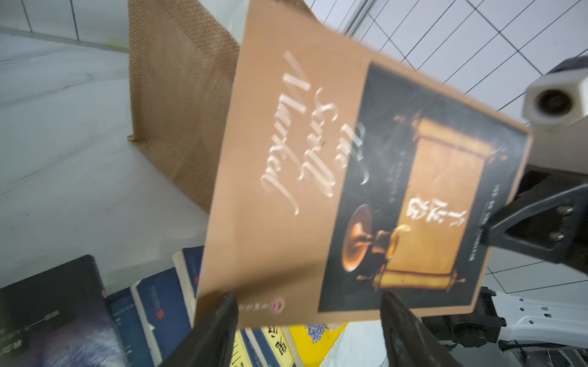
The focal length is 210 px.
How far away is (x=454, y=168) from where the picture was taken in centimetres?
12.7

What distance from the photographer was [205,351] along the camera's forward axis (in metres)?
0.07

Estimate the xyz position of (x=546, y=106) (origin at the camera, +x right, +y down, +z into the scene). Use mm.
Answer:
(192, -56, 147)

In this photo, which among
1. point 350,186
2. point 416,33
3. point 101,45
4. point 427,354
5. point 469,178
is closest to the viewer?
point 427,354

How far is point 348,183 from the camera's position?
0.11m

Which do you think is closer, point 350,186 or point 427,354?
point 427,354

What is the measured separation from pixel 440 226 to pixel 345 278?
2.87 inches

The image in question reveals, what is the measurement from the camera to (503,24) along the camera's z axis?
0.48 m

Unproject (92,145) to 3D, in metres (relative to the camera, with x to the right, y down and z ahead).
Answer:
(-0.278, -0.049, 0.301)

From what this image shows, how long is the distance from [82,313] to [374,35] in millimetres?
891

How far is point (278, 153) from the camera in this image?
3.76 inches

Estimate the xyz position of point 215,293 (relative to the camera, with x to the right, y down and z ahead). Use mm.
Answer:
(-36, 48, 98)

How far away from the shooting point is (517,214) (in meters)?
0.14

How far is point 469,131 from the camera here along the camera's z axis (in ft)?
0.41

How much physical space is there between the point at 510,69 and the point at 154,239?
0.82 meters

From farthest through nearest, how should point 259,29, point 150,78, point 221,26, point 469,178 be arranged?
point 150,78
point 221,26
point 469,178
point 259,29

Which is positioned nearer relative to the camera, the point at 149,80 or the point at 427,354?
the point at 427,354

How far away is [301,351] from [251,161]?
10.55 inches

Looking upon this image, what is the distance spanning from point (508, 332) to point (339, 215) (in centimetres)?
45.2

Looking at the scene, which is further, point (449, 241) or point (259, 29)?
point (449, 241)

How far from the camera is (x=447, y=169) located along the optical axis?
0.12 meters

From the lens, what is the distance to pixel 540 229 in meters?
0.15

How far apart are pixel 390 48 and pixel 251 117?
771mm
